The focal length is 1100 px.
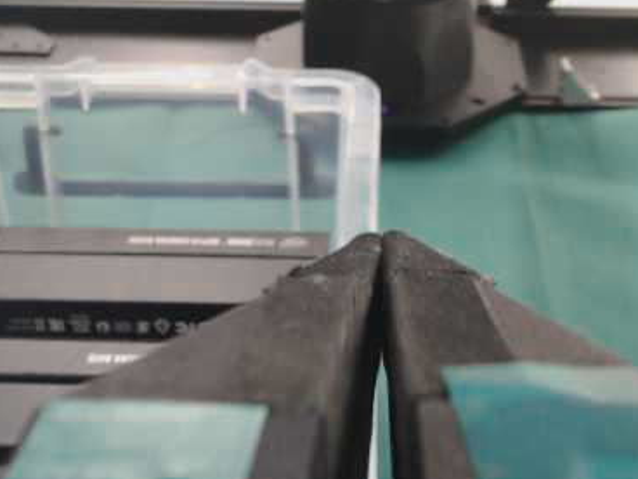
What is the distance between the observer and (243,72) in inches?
19.29

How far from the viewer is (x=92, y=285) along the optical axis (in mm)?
450

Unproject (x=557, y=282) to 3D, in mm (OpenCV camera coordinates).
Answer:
(136, 24, 628)

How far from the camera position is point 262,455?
0.095 metres

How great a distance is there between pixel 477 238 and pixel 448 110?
0.333 feet

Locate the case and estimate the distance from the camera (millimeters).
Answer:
(351, 106), 474 millimeters

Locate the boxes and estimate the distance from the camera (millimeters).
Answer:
(125, 288), 447 millimeters

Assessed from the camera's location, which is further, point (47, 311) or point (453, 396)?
point (47, 311)

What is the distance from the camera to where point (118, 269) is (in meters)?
0.460

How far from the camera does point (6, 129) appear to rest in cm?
48.1

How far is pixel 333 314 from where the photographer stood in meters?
0.126

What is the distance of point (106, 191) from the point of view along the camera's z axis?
1.724ft

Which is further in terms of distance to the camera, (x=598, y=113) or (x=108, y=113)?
(x=598, y=113)

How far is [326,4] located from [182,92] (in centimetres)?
22.2

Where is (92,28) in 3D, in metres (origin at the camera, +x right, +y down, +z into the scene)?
(-0.169, -0.157, 0.829)

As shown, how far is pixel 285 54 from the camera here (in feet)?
2.462

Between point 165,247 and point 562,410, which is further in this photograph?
point 165,247

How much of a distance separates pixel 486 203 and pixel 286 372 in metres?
0.587

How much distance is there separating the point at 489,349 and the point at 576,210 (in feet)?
1.911
